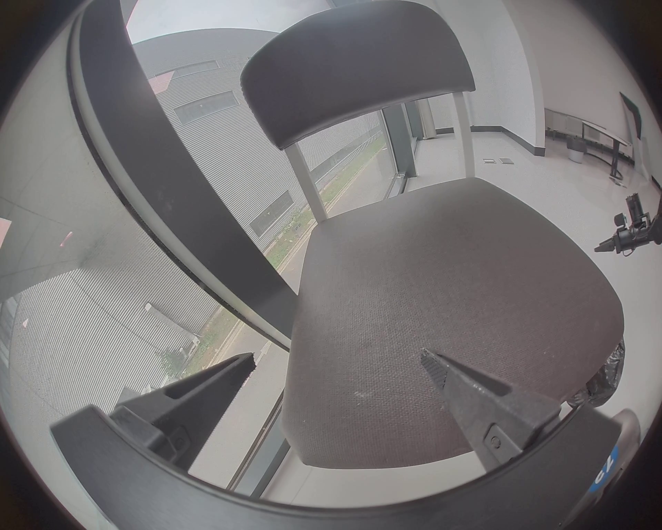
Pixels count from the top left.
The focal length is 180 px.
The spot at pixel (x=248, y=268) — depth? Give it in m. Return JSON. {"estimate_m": 0.210}
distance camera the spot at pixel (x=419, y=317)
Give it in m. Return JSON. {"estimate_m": 0.154}
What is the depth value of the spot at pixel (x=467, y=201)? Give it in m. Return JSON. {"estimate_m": 0.238}
